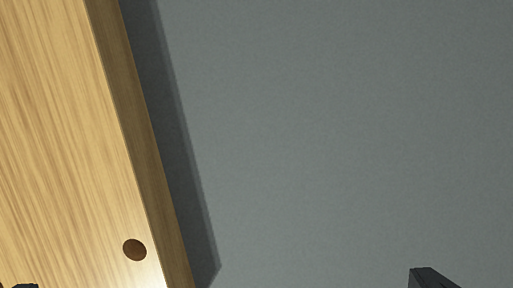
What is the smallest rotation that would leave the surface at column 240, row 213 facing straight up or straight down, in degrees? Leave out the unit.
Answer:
0
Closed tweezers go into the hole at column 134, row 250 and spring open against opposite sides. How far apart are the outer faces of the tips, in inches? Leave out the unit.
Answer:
0.5
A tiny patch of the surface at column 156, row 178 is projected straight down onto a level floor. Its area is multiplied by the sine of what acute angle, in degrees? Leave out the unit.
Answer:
0
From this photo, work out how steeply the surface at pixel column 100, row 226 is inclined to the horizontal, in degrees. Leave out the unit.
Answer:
0
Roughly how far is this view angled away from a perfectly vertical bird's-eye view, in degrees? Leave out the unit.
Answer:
21
